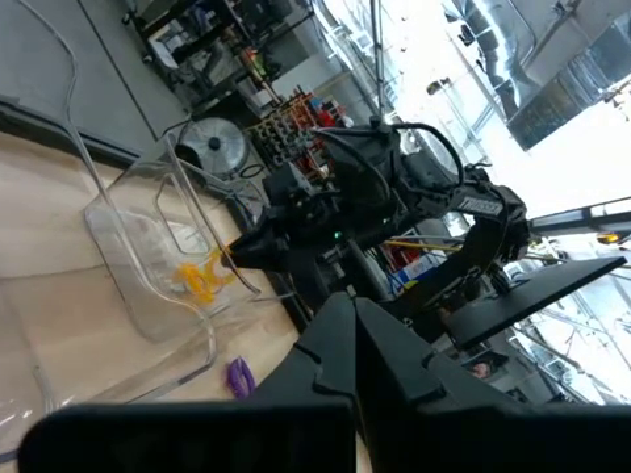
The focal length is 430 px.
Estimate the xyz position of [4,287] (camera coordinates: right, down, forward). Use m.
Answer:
(-0.198, 0.032, 0.268)

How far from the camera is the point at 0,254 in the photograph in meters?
0.281

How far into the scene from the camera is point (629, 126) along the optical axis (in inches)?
103.27

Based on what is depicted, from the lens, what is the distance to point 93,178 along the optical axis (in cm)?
41.6

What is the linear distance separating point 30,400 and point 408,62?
14.719 feet

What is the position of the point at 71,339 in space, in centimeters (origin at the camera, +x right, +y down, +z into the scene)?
(-16.8, 7.1, 29.0)

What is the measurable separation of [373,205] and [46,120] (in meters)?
0.325

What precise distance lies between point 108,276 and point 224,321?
16.0 cm

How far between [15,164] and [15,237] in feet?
0.253

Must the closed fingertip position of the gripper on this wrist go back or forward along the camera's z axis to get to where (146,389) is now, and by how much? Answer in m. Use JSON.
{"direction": "forward", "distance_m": 0.215}

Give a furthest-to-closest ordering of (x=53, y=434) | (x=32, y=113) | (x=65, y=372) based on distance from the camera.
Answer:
(x=32, y=113) > (x=65, y=372) > (x=53, y=434)

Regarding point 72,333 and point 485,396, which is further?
point 72,333

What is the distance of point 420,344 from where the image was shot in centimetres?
7.7

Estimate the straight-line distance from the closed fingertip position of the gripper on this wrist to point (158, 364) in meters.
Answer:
0.295

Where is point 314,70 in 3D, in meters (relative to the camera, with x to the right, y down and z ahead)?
(-0.008, -1.628, 4.167)

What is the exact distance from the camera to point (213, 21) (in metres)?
3.538

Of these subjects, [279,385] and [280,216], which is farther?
[280,216]

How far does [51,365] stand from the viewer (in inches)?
10.47

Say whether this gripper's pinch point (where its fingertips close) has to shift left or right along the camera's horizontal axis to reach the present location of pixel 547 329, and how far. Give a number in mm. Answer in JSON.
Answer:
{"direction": "right", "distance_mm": 2274}

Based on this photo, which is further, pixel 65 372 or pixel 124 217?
pixel 124 217

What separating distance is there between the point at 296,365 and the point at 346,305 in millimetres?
32

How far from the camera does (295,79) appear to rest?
13.575ft

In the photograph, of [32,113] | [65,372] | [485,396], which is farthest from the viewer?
[32,113]

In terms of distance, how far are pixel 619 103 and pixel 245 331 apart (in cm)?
304.8

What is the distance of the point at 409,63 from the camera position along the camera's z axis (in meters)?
4.201

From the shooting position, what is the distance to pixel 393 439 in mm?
69

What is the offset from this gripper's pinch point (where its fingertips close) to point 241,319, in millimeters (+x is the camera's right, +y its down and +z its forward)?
(-104, 85, 426)
